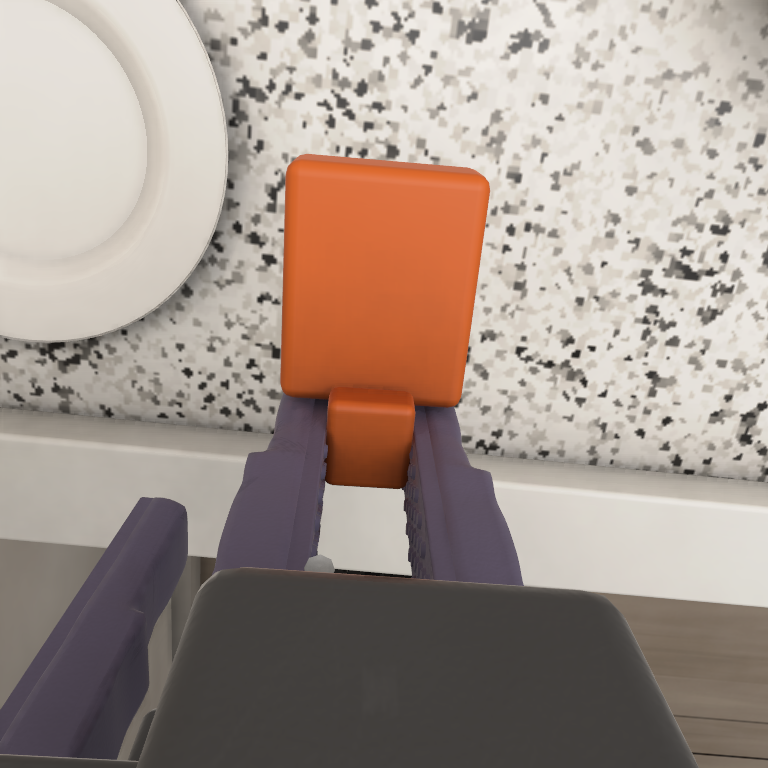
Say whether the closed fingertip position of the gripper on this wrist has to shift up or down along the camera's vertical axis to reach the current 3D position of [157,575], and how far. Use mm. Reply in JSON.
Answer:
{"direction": "down", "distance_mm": 30}

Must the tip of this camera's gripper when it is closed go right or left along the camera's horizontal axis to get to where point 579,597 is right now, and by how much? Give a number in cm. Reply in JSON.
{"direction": "right", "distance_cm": 1.9}

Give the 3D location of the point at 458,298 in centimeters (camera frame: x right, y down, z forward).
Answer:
(1.5, -1.7, 13.9)

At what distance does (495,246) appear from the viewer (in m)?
0.312

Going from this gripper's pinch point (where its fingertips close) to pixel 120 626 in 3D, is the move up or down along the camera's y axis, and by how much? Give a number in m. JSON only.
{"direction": "down", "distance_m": 0.034}

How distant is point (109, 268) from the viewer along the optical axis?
0.992ft

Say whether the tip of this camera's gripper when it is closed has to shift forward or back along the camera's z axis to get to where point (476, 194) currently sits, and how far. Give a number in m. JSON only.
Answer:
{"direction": "back", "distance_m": 0.038}

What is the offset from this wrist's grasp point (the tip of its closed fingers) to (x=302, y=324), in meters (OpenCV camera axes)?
(-0.013, -0.020, -0.028)

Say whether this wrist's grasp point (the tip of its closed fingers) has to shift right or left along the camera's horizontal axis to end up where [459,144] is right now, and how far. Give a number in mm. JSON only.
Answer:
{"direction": "right", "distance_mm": 37}

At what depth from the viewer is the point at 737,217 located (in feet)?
1.006

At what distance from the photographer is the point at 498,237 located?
31.0 centimetres

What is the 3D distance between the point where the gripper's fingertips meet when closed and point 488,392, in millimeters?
180

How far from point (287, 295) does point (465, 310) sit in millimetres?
37

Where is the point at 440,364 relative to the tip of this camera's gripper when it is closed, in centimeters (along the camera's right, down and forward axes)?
(1.6, -1.2, -2.4)

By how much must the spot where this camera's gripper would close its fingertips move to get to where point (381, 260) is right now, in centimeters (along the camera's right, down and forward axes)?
(0.4, -3.3, -3.3)

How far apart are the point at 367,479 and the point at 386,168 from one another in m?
0.063

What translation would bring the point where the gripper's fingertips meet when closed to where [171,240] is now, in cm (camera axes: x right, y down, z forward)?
(-8.8, -7.1, 12.8)

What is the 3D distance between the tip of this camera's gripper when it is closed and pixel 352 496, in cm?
16.6

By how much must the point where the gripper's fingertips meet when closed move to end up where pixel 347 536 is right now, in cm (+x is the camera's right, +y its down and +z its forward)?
(-1.4, 6.8, 16.8)

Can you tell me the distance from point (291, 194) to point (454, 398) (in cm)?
5.4
